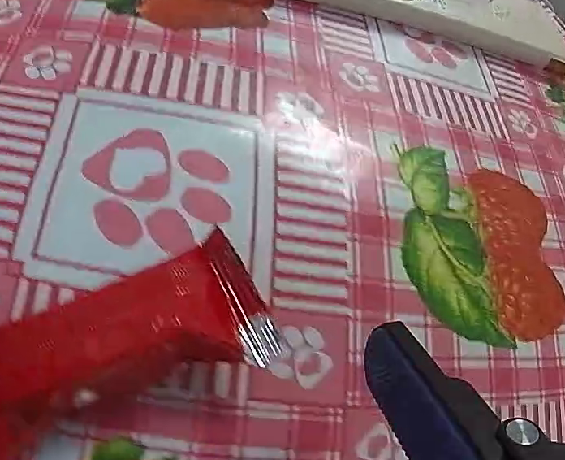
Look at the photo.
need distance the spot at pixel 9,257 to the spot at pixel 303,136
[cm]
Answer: It's about 10.7 cm.
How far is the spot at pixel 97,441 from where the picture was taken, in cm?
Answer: I'd say 11.2 cm.
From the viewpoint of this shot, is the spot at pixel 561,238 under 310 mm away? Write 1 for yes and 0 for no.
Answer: 1
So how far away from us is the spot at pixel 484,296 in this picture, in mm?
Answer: The depth is 171 mm.
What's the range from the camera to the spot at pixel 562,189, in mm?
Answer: The camera is 217 mm from the spot at pixel 562,189.
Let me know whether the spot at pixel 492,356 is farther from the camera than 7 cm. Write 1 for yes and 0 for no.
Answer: 1
